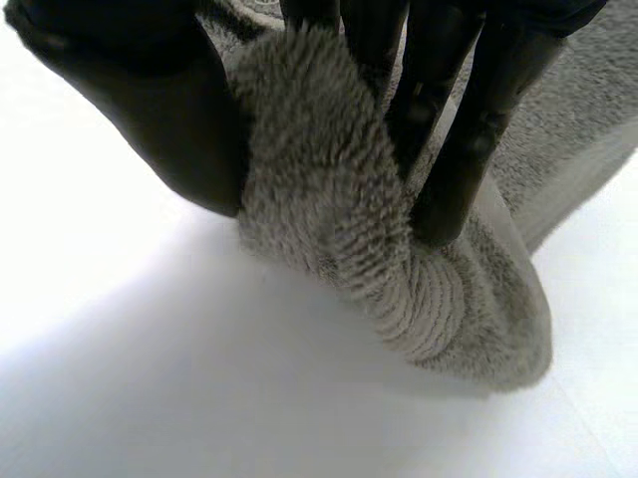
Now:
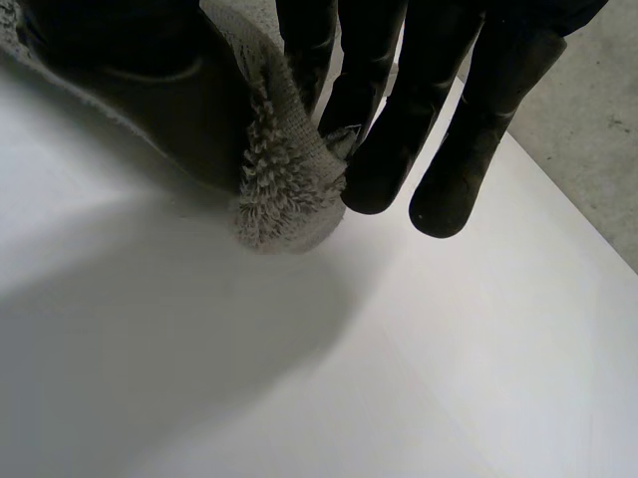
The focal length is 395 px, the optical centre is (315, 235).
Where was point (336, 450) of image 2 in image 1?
out of view
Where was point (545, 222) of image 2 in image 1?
out of view
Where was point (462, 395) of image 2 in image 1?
out of view
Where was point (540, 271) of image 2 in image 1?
out of view
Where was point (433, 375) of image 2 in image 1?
out of view
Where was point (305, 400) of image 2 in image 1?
out of view
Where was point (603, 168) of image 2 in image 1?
out of view
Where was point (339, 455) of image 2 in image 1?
out of view
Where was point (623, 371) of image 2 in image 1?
out of view
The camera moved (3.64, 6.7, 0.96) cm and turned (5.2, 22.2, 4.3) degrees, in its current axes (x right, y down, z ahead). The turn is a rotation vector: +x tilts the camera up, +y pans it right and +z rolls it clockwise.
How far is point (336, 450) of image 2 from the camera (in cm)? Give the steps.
In image 1: out of view, so can't triangulate
Estimated depth: about 14.5 cm
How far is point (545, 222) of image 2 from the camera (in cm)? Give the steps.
In image 1: out of view, so can't triangulate
Estimated depth: about 43.0 cm
